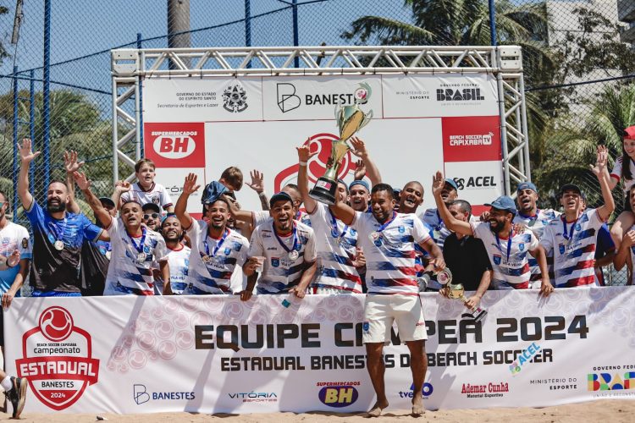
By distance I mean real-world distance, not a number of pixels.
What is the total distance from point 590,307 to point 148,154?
6.39 meters

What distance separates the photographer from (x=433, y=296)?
6660mm

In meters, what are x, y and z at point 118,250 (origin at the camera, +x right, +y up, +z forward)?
(-1.77, -0.35, 6.75)

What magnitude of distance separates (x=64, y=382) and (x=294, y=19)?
7.50 meters

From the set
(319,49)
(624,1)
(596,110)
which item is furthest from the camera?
(624,1)

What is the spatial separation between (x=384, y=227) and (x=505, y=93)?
591cm

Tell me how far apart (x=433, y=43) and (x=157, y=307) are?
45.5 ft

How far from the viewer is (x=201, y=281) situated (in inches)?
266

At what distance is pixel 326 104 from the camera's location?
11.0m

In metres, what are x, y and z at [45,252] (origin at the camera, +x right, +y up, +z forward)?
(-2.43, -0.37, 6.77)

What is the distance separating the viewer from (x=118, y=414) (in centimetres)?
639

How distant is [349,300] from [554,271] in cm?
205

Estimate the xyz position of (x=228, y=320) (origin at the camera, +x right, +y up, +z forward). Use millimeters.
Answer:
(-772, -940, 6547)

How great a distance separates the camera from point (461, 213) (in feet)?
23.6

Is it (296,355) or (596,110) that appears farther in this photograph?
(596,110)

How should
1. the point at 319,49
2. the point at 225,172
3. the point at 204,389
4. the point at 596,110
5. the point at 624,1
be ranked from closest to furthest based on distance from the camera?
1. the point at 204,389
2. the point at 225,172
3. the point at 319,49
4. the point at 596,110
5. the point at 624,1

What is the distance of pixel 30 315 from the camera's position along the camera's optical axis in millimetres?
6504

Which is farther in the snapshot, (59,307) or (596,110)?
(596,110)

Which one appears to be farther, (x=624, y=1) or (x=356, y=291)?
(x=624, y=1)

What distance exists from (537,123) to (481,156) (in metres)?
10.8

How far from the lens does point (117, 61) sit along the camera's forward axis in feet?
34.7

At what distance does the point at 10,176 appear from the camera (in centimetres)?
1267

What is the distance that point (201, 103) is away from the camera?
428 inches
